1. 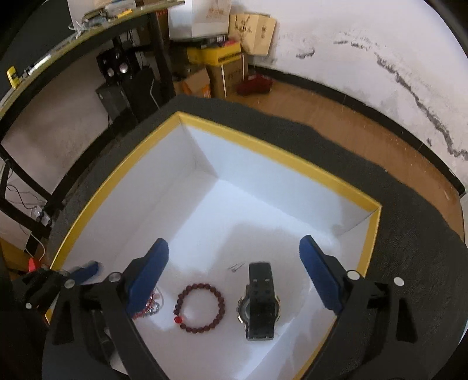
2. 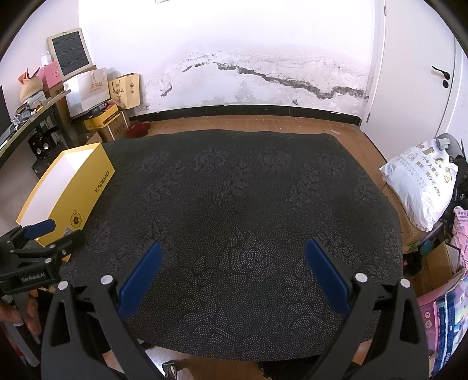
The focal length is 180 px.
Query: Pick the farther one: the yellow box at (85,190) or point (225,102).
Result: Point (225,102)
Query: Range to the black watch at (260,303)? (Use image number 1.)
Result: 129 mm
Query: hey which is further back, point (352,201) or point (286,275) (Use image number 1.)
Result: Point (286,275)
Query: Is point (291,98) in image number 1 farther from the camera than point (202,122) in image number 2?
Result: No
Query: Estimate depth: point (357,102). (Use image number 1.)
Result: 1004 mm
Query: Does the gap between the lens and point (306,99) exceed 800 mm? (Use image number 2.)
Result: Yes
